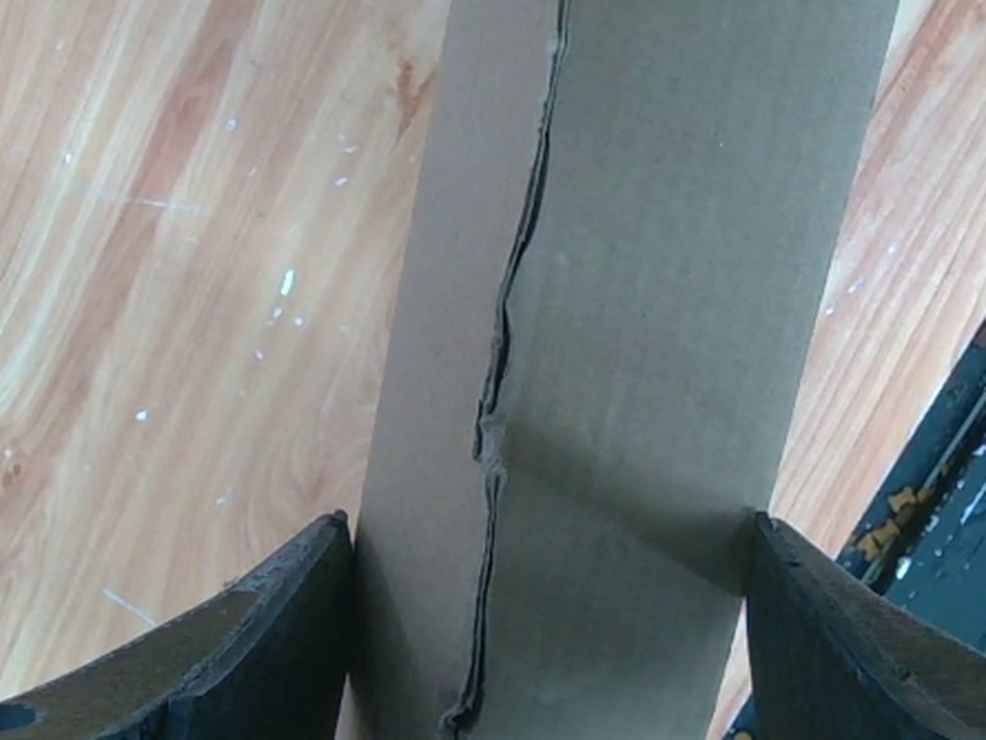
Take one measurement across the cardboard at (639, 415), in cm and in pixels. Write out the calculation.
Real size ≈ 5.9 cm
Endpoints: (386, 370), (782, 441)
Apparent size = √((782 - 386)² + (441 - 370)²) = 402 px
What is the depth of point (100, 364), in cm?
33.0
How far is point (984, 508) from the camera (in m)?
0.332
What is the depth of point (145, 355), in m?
0.329
